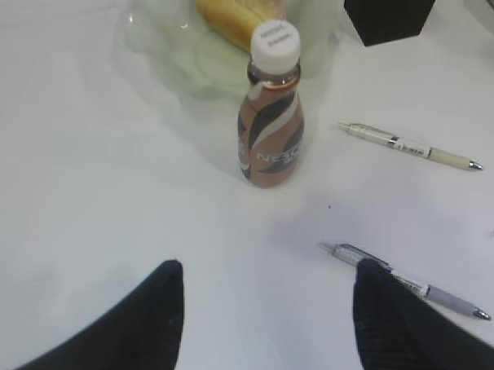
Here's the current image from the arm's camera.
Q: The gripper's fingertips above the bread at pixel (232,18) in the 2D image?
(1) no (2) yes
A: 1
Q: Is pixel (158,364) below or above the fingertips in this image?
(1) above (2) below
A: 2
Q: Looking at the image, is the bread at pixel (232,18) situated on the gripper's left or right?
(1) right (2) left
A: 2
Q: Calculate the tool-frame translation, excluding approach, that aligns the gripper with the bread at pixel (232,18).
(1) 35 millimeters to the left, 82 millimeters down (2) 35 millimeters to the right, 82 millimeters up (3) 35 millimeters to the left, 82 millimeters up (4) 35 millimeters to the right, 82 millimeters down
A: 3
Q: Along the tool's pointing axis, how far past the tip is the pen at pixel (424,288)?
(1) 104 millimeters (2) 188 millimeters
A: 2
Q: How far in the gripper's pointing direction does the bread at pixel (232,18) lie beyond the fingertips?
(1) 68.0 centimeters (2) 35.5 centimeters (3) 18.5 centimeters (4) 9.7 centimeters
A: 2
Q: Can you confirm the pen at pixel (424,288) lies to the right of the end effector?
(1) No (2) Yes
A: 2
